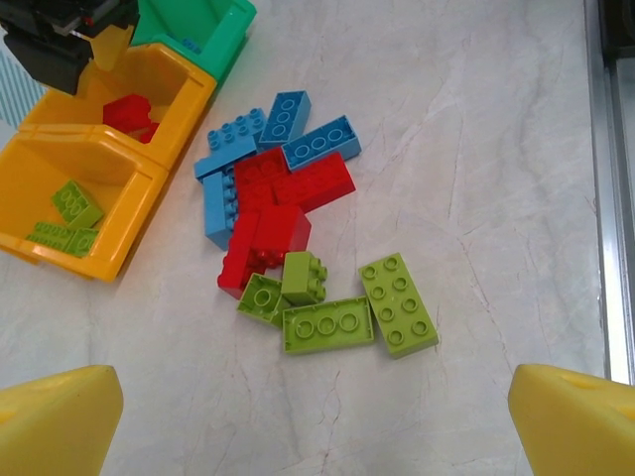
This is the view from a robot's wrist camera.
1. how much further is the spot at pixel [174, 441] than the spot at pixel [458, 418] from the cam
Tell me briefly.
51mm, approximately.
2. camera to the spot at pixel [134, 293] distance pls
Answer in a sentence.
That's 359mm.
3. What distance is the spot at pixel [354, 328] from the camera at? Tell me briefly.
Looks like 263mm.
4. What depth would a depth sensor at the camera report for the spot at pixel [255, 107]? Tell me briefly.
Looks like 426mm.
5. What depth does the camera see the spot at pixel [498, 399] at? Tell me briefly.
Depth: 228mm.
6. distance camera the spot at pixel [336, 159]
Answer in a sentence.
I'd estimate 328mm.
